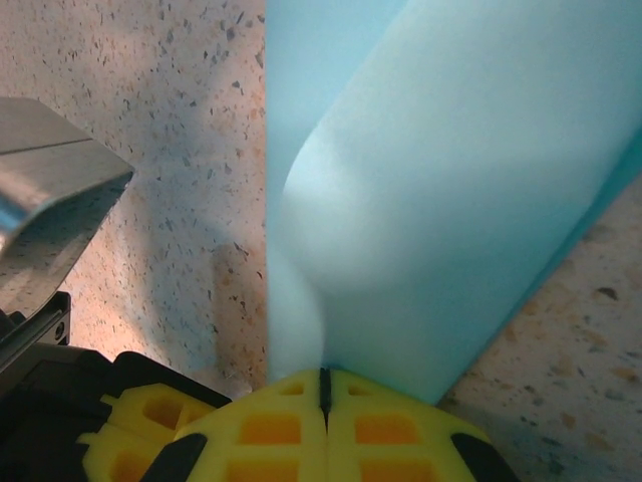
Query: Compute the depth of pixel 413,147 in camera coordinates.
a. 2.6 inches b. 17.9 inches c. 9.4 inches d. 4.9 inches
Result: a
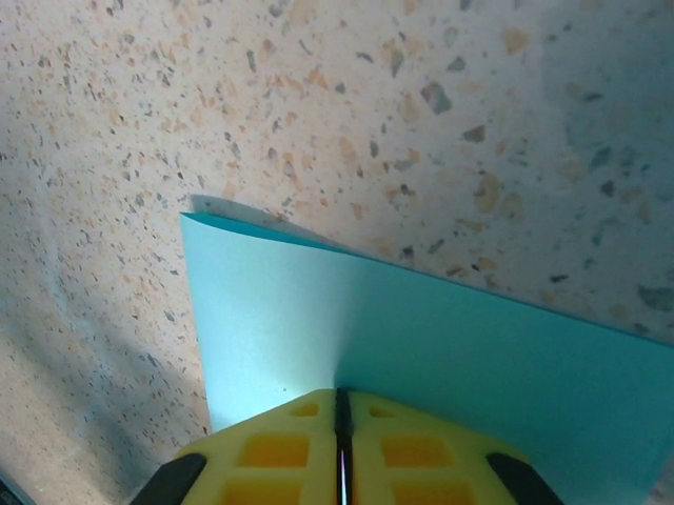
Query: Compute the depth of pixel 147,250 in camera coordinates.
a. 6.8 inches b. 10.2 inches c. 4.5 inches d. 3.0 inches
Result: c
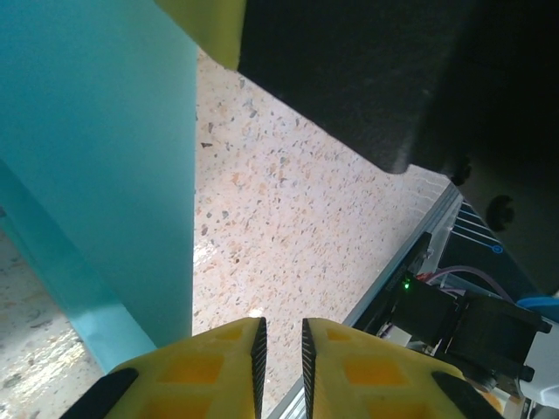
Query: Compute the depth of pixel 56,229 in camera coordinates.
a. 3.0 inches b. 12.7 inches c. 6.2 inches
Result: a
